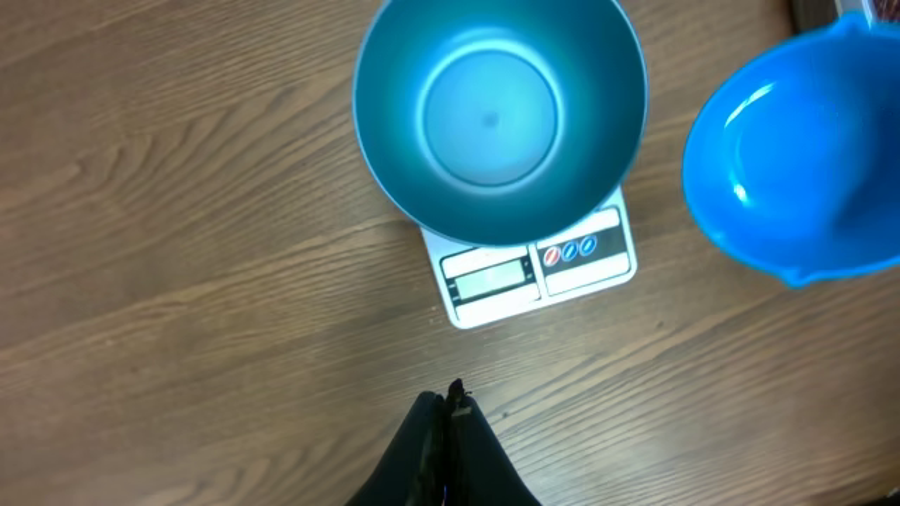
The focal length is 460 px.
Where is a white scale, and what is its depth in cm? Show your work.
Pixel: (498, 281)
Opposite edges: (438, 281), (631, 239)
Size in the image = sqrt((631 - 438)^2 + (281 - 239)^2) = 198 px
Actual size: about 15.2 cm
Distance = focal length * actual size / size in the image = 460 * 15.2 / 198 = 35.3 cm
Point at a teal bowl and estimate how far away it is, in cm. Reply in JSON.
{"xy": [501, 82], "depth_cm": 31.7}
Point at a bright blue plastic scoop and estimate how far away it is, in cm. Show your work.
Pixel: (792, 152)
Opposite edges: (791, 41), (791, 284)
Size in the image = 284 - 41 = 243 px
Actual size: about 8.6 cm
Distance = focal length * actual size / size in the image = 460 * 8.6 / 243 = 16.3 cm
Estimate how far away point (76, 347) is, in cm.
37.9
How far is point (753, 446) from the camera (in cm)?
38.9
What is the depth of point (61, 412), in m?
0.385
